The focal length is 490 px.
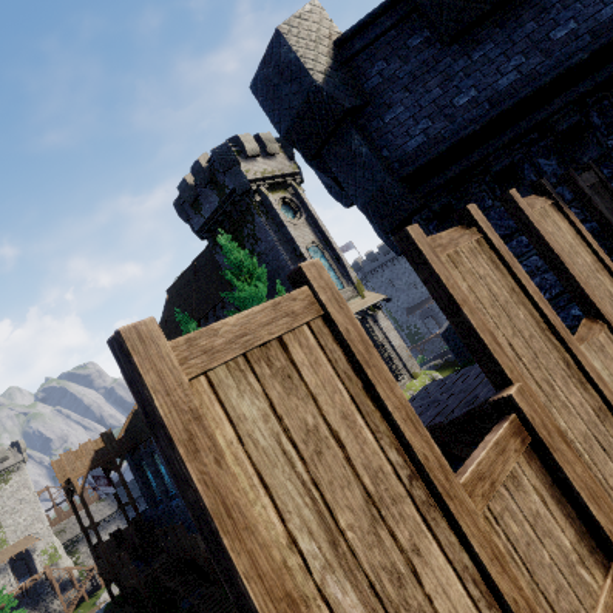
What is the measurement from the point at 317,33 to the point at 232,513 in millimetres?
8139

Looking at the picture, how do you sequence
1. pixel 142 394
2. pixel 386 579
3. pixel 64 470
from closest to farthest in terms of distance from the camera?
pixel 142 394
pixel 386 579
pixel 64 470

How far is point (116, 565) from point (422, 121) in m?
42.9

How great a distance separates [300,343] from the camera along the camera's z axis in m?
2.24

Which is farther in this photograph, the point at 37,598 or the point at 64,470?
the point at 37,598

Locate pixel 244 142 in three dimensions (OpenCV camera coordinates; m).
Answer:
(-4.50, -11.64, 33.81)

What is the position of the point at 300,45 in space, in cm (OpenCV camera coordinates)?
(-13, -417, 761)

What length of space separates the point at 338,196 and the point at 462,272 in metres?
10.4

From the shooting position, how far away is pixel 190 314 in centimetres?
4131

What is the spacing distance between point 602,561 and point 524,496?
1.89ft

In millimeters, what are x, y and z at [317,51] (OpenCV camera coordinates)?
(140, -4110, 7728)

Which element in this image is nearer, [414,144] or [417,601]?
[417,601]

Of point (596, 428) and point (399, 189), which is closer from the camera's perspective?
point (596, 428)

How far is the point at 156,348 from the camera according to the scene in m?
1.72

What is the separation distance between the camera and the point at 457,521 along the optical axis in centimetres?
229

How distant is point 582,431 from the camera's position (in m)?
3.43

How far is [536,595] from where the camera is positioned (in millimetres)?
2467

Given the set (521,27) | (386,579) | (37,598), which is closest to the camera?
(386,579)

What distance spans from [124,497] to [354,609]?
8341cm

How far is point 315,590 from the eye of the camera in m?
1.77

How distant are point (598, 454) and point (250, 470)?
2.54 meters

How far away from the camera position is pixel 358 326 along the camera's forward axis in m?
2.47

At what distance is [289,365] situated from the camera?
214 centimetres
